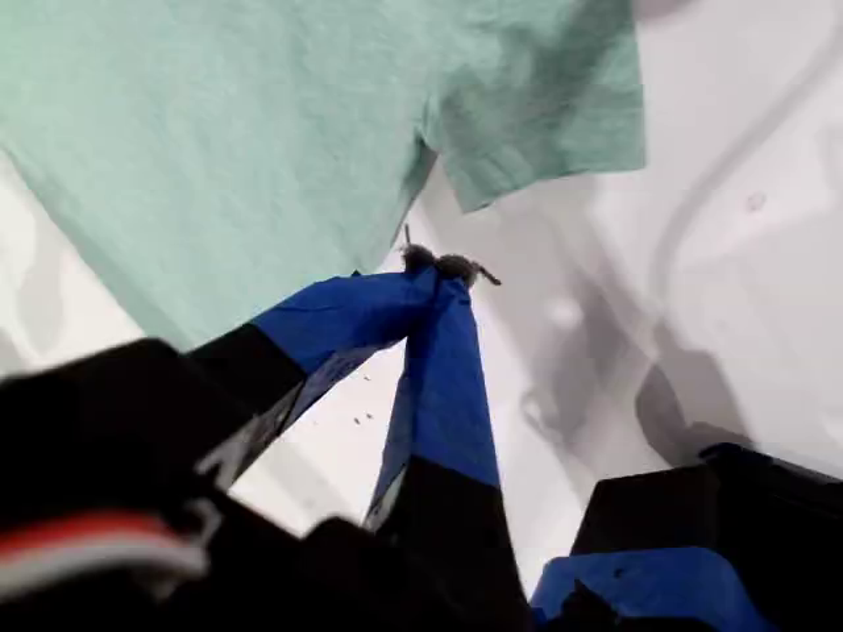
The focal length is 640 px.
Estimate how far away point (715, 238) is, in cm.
22.6
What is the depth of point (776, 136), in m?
0.207
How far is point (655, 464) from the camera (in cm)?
26.5
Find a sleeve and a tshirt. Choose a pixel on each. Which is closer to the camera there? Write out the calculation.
Sleeve: at (540, 99), depth: about 23.1 cm
Tshirt: at (241, 181), depth: about 31.2 cm
Depths: 23.1 < 31.2
Answer: sleeve
